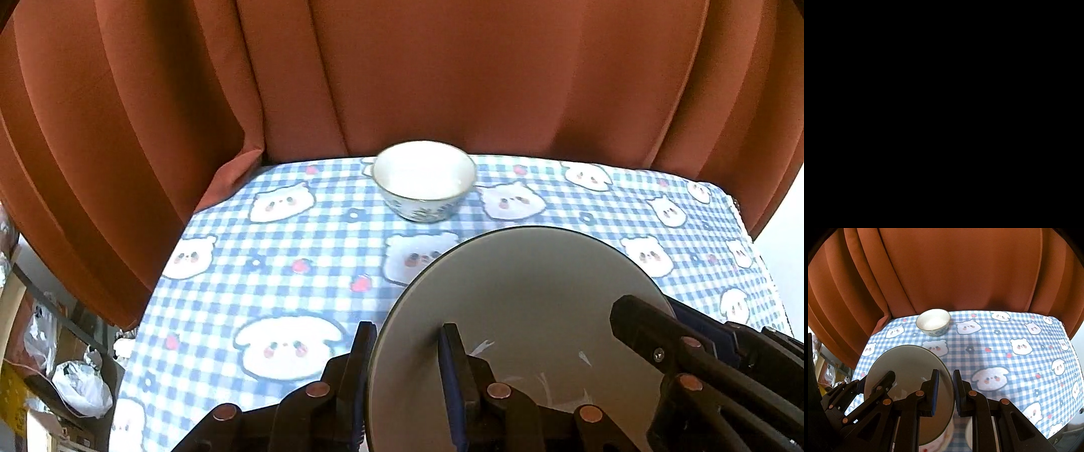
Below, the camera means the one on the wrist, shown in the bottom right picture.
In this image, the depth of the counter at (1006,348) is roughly 0.33m.
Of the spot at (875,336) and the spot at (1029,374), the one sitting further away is the spot at (875,336).
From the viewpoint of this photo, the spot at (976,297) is 0.41m away.
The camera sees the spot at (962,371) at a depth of 0.31m.
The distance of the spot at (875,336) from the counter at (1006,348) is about 0.59m.
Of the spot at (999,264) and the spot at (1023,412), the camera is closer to the spot at (1023,412).
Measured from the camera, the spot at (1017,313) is 0.42m away.
